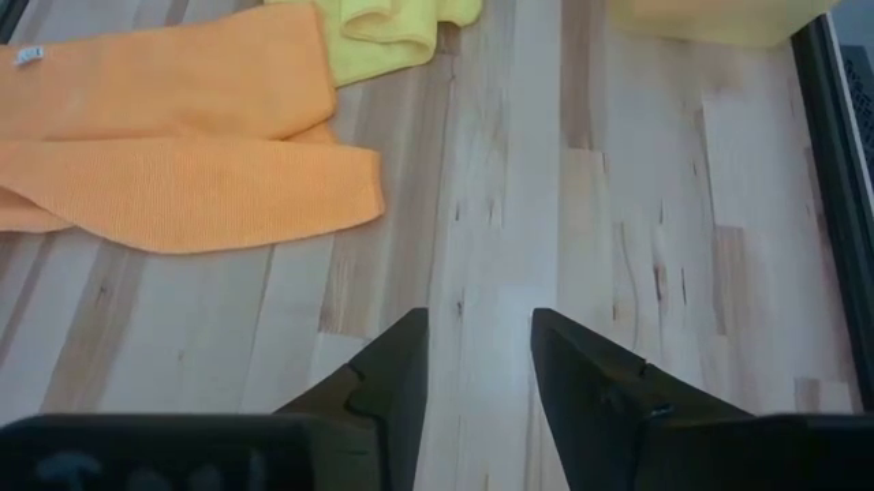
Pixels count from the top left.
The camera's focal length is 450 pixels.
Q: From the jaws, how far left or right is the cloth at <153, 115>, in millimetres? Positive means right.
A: -254
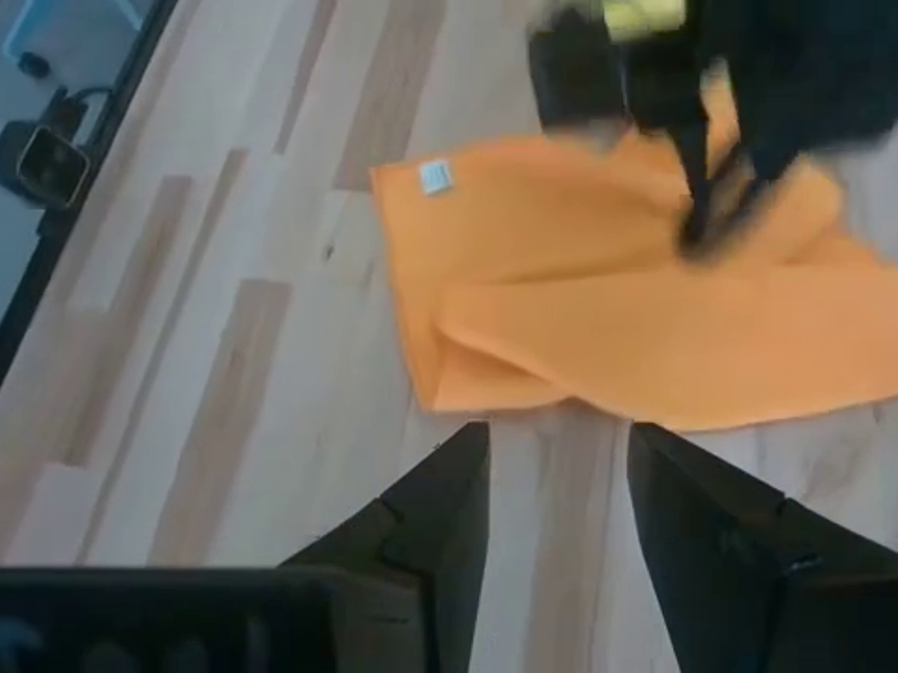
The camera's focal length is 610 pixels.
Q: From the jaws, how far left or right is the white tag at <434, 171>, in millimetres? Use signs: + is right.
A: -57
